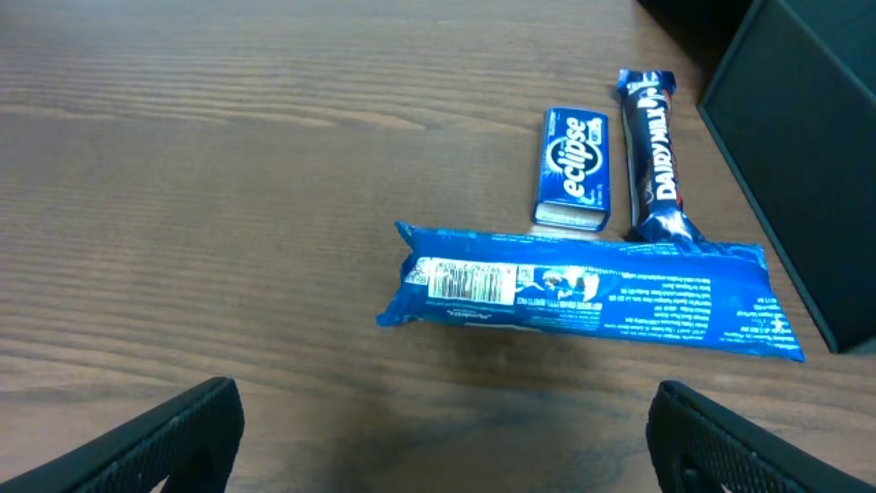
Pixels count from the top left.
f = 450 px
Q1. How far ahead of your fingertips is the small blue mint box @ (x=572, y=197), counting only the way the gripper faces?
A1. 15.1 centimeters

Q2. What's the distance from the claw tips to the long blue biscuit bar @ (x=674, y=293)?
A2. 13.2 centimeters

Q3. Checking alignment with the small blue mint box @ (x=572, y=197): does the arm go left or right?
A3. Right

